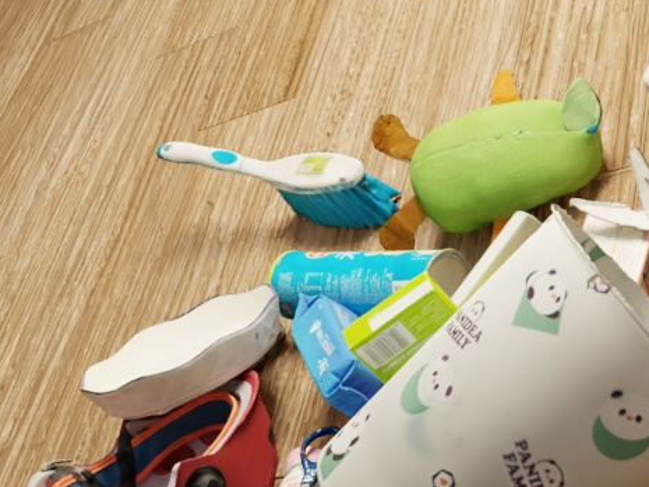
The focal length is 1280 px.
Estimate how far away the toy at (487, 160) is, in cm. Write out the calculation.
Opposite edges: (379, 232), (602, 148)
Real size across the line of sight ~ 23.0 cm
Size in the image = sqrt((602 - 379)**2 + (232 - 148)**2) = 238 px
Depth = focal length * real size / size in the image = 1280 * 23.0 / 238 = 123.7 cm
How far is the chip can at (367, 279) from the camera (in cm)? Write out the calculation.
Opposite edges: (267, 281), (467, 271)
Real size across the line of sight ~ 19.4 cm
Size in the image = sqrt((467 - 267)**2 + (281 - 271)**2) = 200 px
Depth = focal length * real size / size in the image = 1280 * 19.4 / 200 = 124.2 cm
